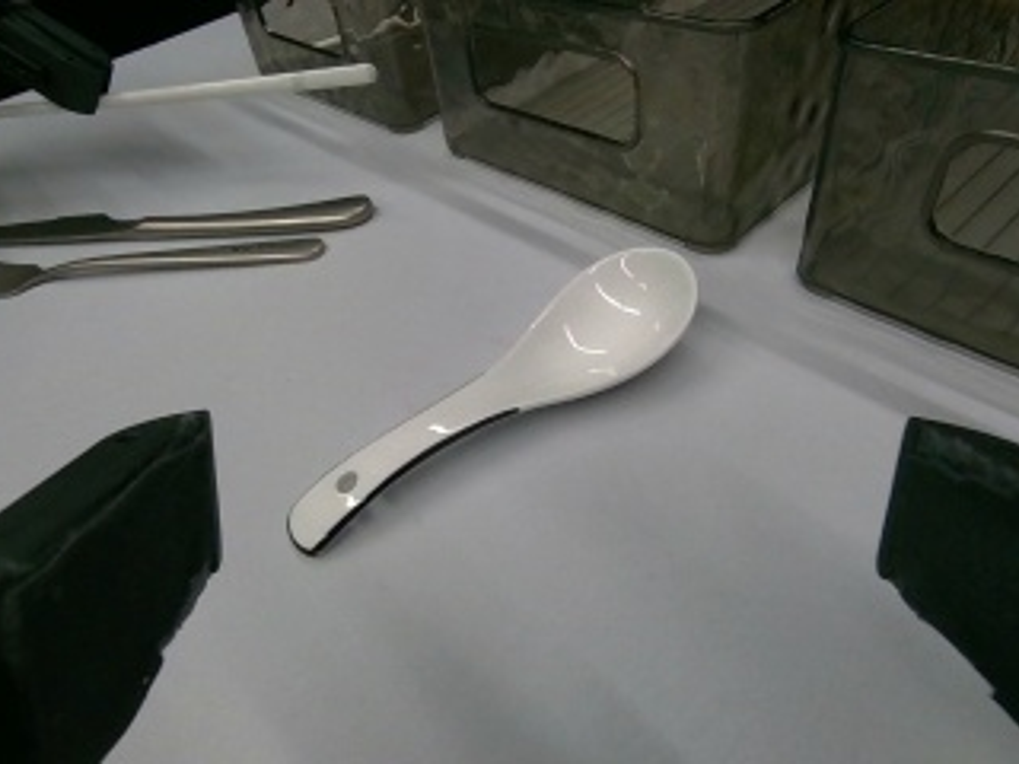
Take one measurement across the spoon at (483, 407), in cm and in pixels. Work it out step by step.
True span ≈ 13.5 cm
Edge pixels: (290, 536), (690, 269)
Apparent span = √((690 - 290)² + (536 - 269)²) = 481 px
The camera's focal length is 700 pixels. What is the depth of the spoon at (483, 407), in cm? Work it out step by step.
Depth = focal length · true span / apparent span = 700 · 13.5 / 481 = 19.6 cm
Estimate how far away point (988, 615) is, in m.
0.073
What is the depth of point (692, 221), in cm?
23.7
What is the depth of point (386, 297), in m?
0.251
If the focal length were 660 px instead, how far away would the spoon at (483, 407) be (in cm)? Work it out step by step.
Depth = focal length · true span / apparent span = 660 · 13.5 / 481 = 18.5 cm
